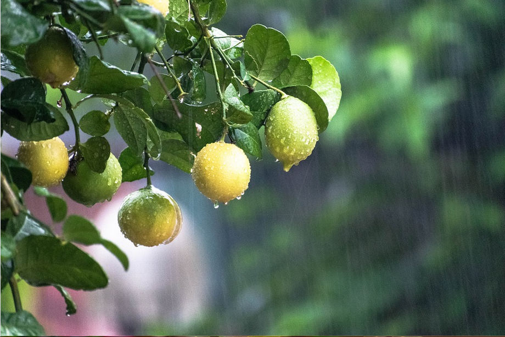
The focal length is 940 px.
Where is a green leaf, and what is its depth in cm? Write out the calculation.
Position in the image: (57, 264)
Edges: (17, 252), (107, 279)
Apparent size = √((107 − 17)² + (279 − 252)²) = 94 px
Real size ≈ 6.6 cm
Depth = focal length × real size ÷ apparent size = 940 × 6.6 ÷ 94 = 66.0 cm
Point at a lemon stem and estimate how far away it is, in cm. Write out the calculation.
Position in the image: (72, 118)
Edges: (63, 89), (78, 150)
Apparent size = √((78 − 63)² + (150 − 89)²) = 63 px
Real size ≈ 5.1 cm
Depth = focal length × real size ÷ apparent size = 940 × 5.1 ÷ 63 = 76.1 cm
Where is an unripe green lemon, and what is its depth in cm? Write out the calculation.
Position in the image: (291, 131)
Edges: (289, 170), (291, 96)
Apparent size = √((291 − 289)² + (170 − 96)²) = 74 px
Real size ≈ 6.1 cm
Depth = focal length × real size ÷ apparent size = 940 × 6.1 ÷ 74 = 77.5 cm
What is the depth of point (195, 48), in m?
0.826
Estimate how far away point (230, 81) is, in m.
0.779
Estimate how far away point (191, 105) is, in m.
0.780
